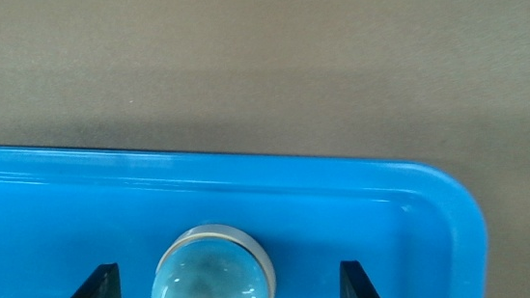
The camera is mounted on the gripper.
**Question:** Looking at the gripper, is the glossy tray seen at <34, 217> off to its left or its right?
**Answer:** Left, judging by the image.

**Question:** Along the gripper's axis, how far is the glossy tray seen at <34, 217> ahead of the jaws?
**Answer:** The glossy tray seen at <34, 217> is 2 in ahead.

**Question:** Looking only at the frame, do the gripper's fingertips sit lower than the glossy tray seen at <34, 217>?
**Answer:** Yes.

